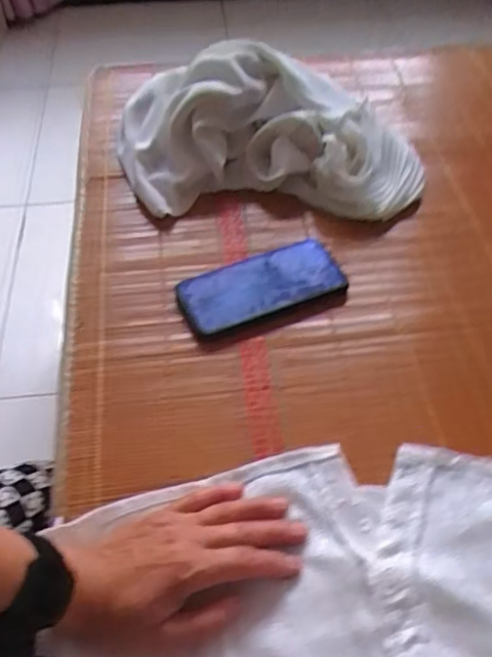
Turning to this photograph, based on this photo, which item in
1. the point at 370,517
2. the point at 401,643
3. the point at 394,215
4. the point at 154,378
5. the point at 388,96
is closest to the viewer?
the point at 401,643

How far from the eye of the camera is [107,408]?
0.509 meters

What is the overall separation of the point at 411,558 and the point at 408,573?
1.3 cm

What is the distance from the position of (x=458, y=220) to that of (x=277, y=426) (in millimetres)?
347

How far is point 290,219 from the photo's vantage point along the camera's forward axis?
26.80 inches

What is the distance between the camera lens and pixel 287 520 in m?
0.436

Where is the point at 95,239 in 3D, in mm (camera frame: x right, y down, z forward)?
(-162, -96, 641)

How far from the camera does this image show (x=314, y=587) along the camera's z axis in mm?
408

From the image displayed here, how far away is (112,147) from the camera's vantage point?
74.1 centimetres

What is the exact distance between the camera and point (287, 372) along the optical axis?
0.535m

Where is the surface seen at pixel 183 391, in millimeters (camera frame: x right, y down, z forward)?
(-56, 56, 523)

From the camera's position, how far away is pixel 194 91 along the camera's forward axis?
705mm

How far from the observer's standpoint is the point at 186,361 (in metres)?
0.544

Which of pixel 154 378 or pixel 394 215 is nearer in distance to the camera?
pixel 154 378

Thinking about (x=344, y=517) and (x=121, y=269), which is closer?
(x=344, y=517)

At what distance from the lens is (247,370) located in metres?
0.533

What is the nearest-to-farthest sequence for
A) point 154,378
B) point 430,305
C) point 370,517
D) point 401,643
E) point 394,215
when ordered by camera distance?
point 401,643 < point 370,517 < point 154,378 < point 430,305 < point 394,215

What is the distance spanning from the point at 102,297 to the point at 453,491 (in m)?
0.369

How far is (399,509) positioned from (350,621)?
92 millimetres

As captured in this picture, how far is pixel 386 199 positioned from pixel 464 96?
0.294m

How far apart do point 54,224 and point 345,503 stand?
133.2 cm

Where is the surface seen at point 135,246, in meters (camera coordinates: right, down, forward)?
(-0.119, -0.087, 0.640)

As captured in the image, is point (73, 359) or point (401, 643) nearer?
point (401, 643)
